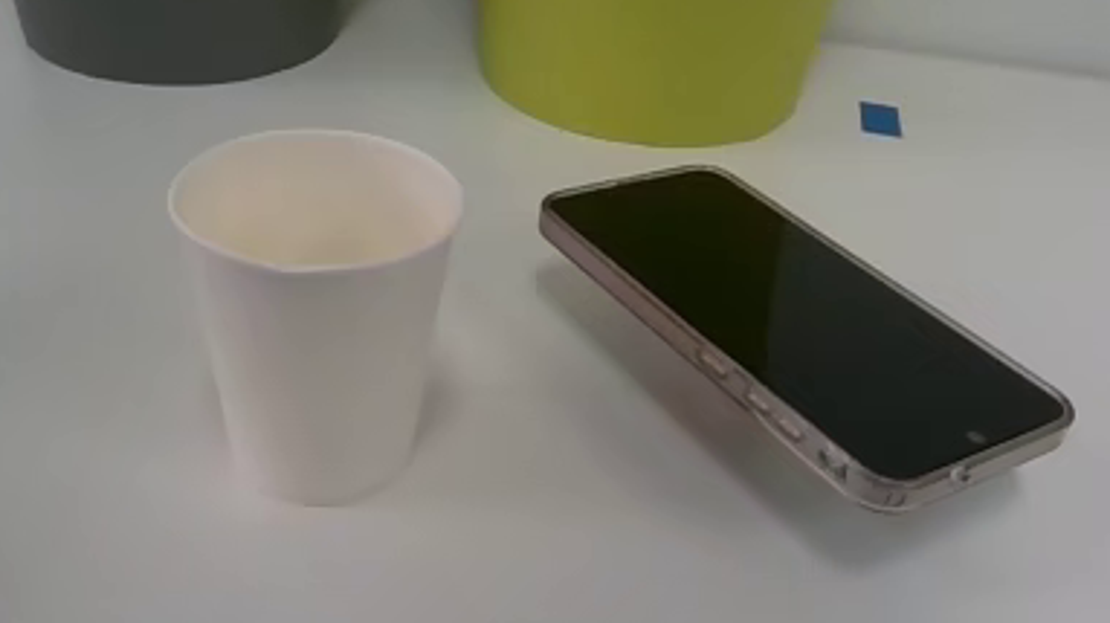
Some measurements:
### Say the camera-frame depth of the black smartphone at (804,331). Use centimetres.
33.0 centimetres.

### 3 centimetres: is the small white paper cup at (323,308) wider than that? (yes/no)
Yes.

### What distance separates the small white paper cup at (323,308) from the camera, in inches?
10.2 inches.

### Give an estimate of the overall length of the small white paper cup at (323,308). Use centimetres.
10.1 centimetres.

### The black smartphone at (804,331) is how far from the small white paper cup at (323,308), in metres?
0.147 metres.

